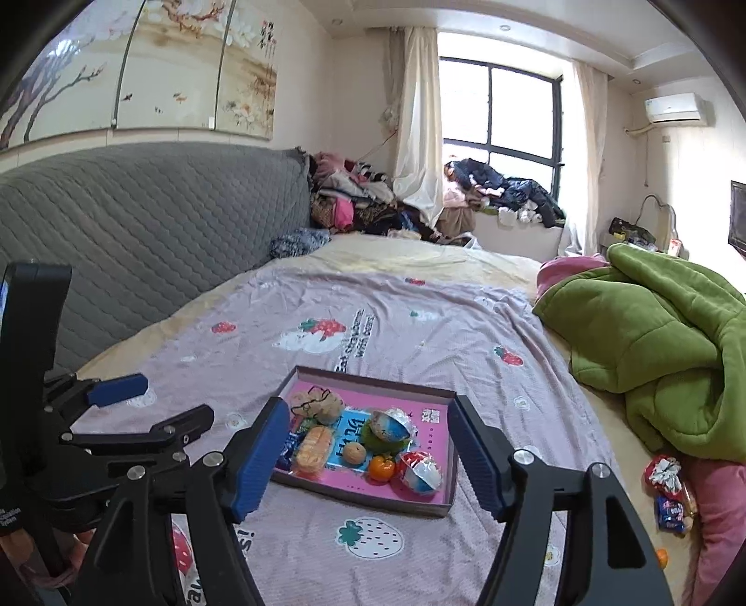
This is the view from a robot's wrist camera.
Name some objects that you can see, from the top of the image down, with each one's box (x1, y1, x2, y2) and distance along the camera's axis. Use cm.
1. beige curtain: [394, 28, 443, 226], 221.6 cm
2. clothes pile: [310, 152, 470, 246], 186.3 cm
3. clothes pile: [444, 158, 566, 228], 238.1 cm
4. pink pillow: [537, 255, 610, 297], 74.4 cm
5. shallow pink box: [272, 366, 457, 517], 47.9 cm
6. packaged bread: [295, 426, 333, 475], 36.6 cm

